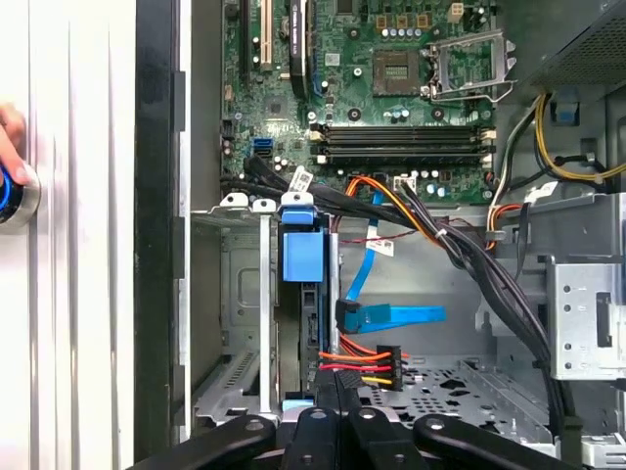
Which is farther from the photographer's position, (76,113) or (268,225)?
(76,113)

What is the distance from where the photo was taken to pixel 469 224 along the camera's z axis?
0.349m

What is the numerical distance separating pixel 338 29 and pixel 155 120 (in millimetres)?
232

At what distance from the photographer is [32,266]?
1.237 ft

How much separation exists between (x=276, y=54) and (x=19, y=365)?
38.8cm

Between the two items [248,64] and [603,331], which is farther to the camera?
[248,64]

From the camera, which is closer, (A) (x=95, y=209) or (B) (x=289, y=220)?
(B) (x=289, y=220)

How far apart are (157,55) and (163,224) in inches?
3.40

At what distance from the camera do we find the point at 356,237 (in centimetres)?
36.5

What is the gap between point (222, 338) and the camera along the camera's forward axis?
360 mm

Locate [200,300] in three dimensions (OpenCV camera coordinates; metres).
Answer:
(-0.082, 0.045, 0.286)

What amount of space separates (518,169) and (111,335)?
417mm

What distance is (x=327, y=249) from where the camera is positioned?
222 millimetres

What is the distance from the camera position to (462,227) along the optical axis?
0.353 metres

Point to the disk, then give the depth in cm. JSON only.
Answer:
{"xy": [298, 259], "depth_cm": 21.0}

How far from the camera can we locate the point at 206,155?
29.6 centimetres

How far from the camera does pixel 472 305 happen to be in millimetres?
362

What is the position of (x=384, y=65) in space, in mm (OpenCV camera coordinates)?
(68, -158, 351)
